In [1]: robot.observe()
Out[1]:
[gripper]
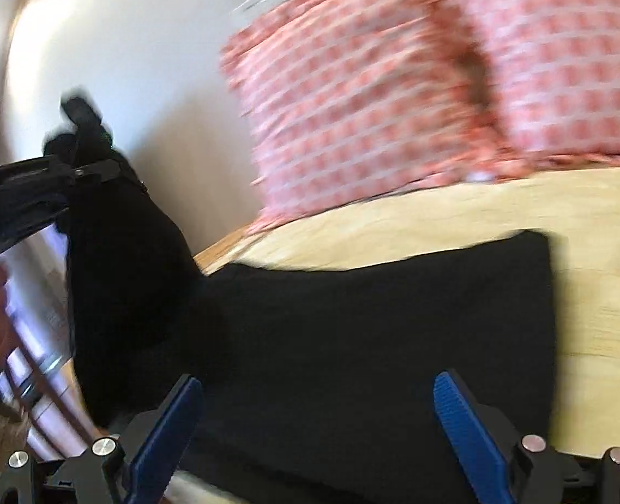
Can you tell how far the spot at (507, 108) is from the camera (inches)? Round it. 16 inches.
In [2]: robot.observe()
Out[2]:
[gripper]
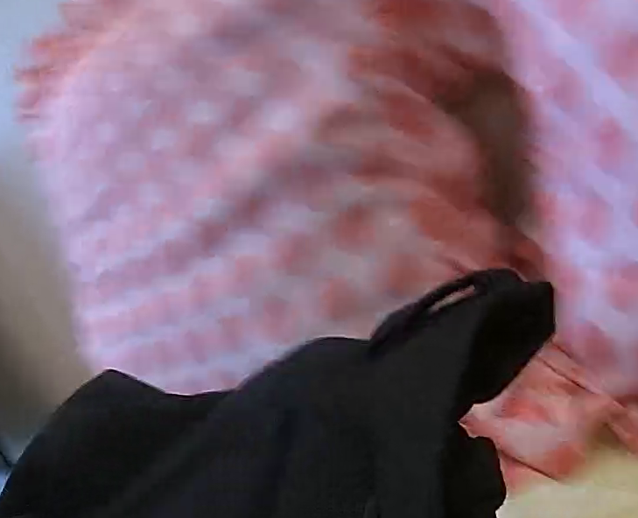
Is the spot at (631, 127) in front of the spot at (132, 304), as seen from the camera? Yes
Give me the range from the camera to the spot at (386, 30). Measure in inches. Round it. 12 inches, roughly.
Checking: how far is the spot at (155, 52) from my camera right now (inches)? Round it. Looks like 15 inches.
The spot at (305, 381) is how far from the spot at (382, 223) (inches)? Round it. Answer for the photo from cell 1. Around 10 inches.
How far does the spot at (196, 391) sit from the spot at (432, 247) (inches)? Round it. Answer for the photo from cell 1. Roughly 10 inches.
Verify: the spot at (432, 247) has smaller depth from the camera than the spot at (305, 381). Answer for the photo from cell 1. No
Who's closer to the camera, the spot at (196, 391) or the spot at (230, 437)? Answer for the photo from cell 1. The spot at (196, 391), I think.
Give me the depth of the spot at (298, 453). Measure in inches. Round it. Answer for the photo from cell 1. Roughly 6 inches.
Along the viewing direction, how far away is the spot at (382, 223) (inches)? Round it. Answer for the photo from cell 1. Depth: 16 inches.
